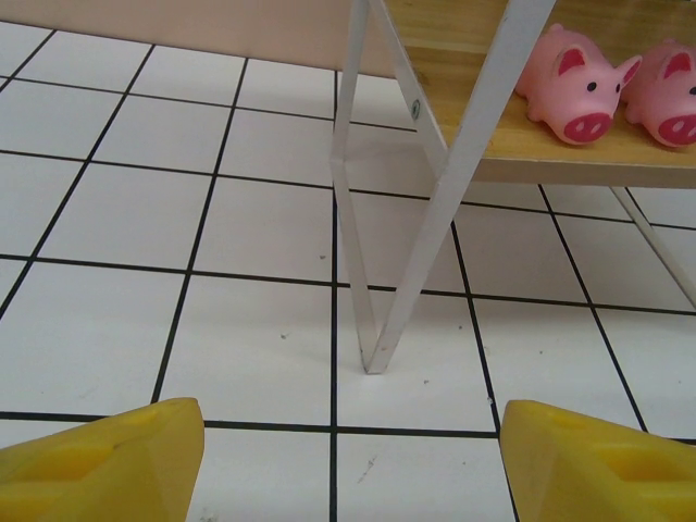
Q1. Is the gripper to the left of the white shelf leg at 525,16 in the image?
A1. Yes.

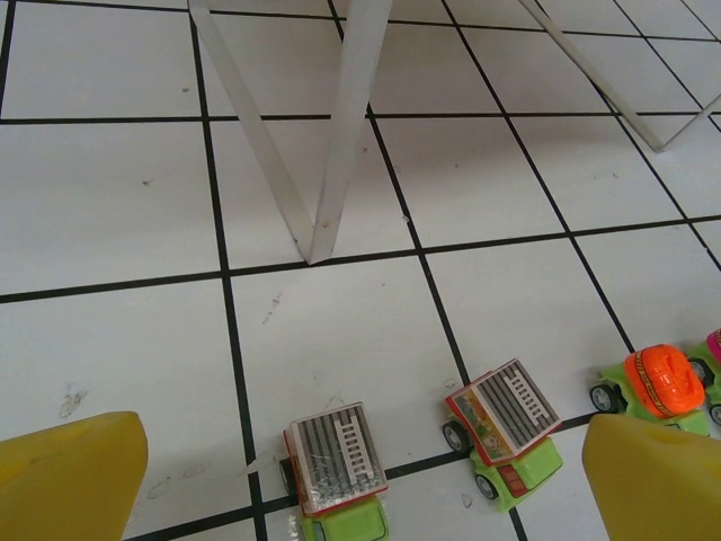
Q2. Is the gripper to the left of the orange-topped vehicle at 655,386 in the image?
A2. Yes.

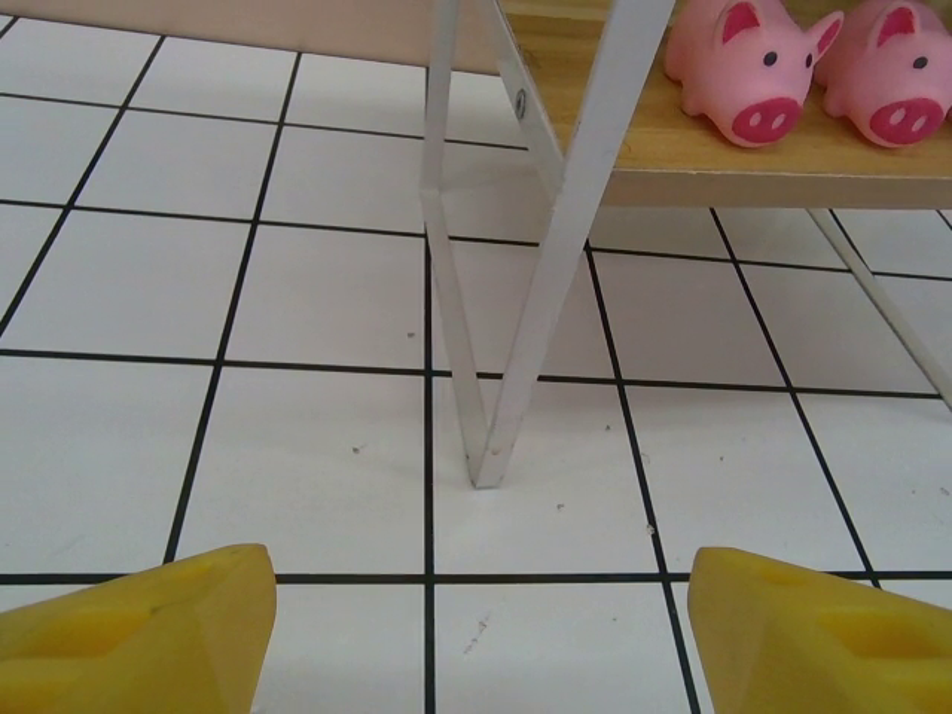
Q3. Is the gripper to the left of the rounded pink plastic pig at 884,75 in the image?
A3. Yes.

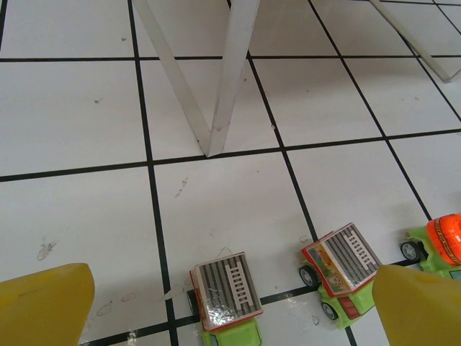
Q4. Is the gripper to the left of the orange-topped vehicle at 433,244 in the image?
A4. Yes.

